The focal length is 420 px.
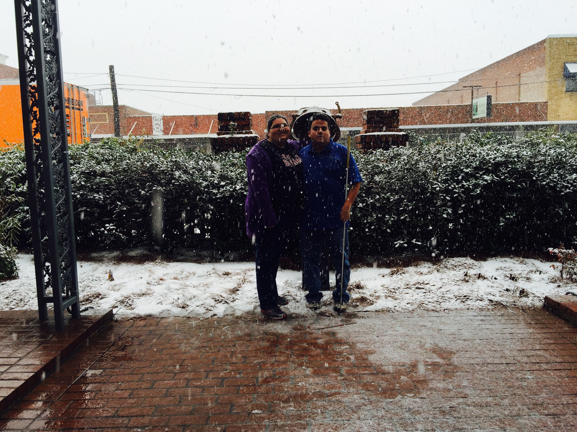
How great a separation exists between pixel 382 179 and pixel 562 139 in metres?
3.71

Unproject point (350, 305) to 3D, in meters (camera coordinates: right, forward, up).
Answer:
(0.62, 4.23, -0.89)

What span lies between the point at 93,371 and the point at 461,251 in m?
4.63

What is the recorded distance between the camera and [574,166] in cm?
549

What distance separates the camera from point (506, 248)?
5.69 meters

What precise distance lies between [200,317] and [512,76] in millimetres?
46749

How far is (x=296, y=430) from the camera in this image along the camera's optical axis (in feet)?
7.50

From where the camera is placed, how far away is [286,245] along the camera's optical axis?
4098mm

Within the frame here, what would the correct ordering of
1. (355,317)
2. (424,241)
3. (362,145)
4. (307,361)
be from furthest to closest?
(362,145) > (424,241) > (355,317) > (307,361)

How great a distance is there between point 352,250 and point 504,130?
91.8ft

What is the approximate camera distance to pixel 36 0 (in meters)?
3.20

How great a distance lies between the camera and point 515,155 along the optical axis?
18.0 feet

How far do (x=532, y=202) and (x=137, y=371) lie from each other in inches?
199

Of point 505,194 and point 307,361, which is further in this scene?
point 505,194

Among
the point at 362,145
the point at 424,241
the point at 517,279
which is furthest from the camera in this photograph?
the point at 362,145

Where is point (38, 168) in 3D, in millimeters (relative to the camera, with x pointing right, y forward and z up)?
(-2070, 3510, 390)

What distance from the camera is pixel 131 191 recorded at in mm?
5785

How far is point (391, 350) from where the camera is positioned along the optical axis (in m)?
3.22

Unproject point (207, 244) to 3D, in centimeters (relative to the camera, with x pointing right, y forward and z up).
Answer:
(-115, 600, -40)

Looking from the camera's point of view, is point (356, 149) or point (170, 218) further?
point (356, 149)

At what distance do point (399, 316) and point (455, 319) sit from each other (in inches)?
19.2

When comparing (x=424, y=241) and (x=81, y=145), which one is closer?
(x=424, y=241)

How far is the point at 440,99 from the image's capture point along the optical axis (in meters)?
57.9
